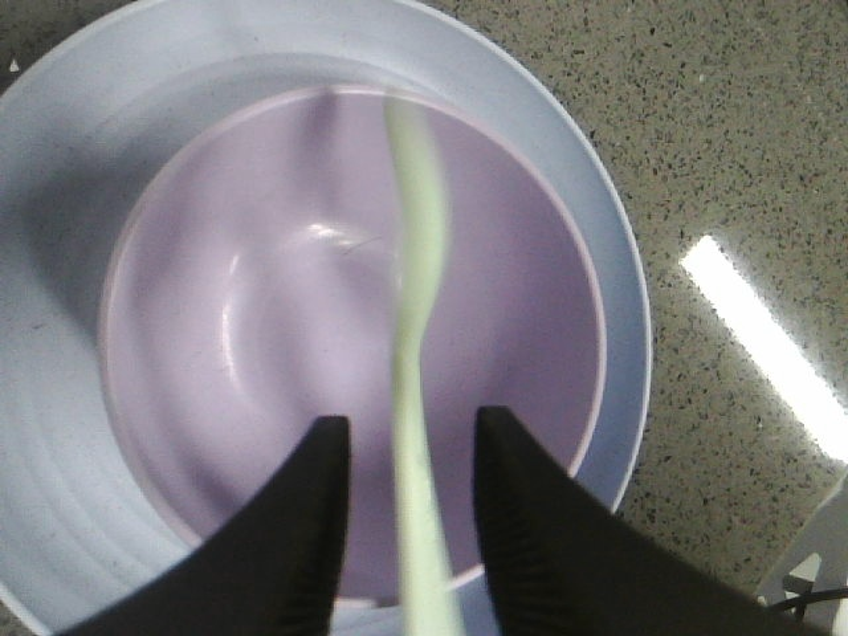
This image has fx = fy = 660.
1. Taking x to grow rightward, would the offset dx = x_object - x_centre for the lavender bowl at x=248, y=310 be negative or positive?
Negative.
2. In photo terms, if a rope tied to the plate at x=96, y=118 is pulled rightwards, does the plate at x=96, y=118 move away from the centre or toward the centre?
Toward the centre.
